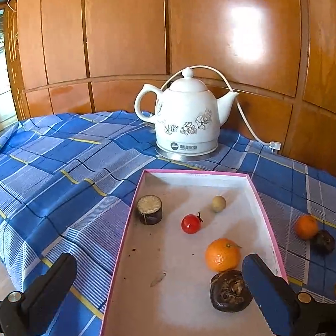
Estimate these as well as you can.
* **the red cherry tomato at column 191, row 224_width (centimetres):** 3.1
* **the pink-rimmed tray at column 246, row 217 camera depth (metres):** 0.287
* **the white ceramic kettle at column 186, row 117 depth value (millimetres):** 371
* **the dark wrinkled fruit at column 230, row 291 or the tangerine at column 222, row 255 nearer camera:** dark wrinkled fruit
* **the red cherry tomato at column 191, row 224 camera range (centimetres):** 25.7
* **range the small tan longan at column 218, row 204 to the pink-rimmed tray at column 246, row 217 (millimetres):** 50
